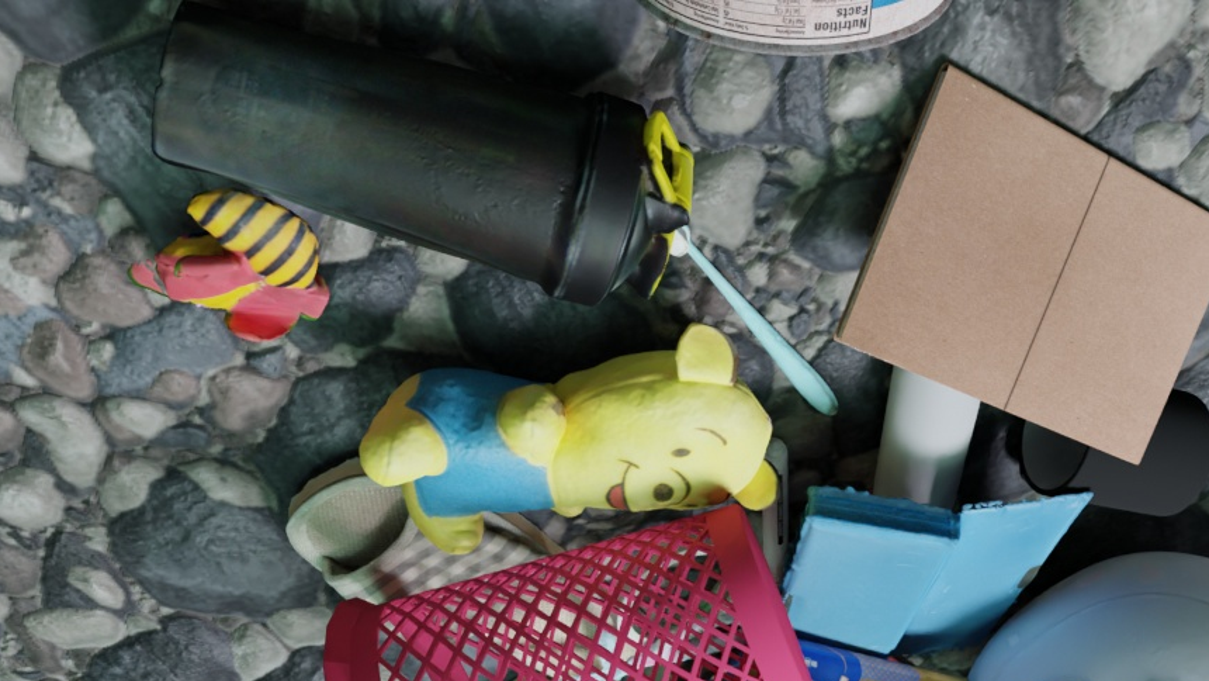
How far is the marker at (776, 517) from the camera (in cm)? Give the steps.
Edge pixels: (776, 437), (774, 579)
Actual size across the line of sight ≈ 9.1 cm
Apparent size = √((776 − 774)² + (579 − 437)²) = 142 px
Focal length ≈ 1290 px
Depth = focal length × actual size ÷ apparent size = 1290 × 9.1 ÷ 142 = 82.7 cm
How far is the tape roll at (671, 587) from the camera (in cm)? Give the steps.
Edge pixels: (672, 520), (697, 644)
Actual size across the line of sight ≈ 8.3 cm
Apparent size = √((697 − 672)² + (644 − 520)²) = 126 px
Depth = focal length × actual size ÷ apparent size = 1290 × 8.3 ÷ 126 = 85.0 cm
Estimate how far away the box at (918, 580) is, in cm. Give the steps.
Edge pixels: (807, 493), (1089, 501)
Actual size across the line of sight ≈ 18.0 cm
Apparent size = √((1089 − 807)² + (501 − 493)²) = 282 px
Depth = focal length × actual size ÷ apparent size = 1290 × 18.0 ÷ 282 = 82.3 cm
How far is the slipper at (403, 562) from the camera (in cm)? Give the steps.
Edge pixels: (320, 474), (556, 553)
Actual size across the line of sight ≈ 15.9 cm
Apparent size = √((556 − 320)² + (553 − 474)²) = 249 px
Depth = focal length × actual size ÷ apparent size = 1290 × 15.9 ÷ 249 = 82.4 cm
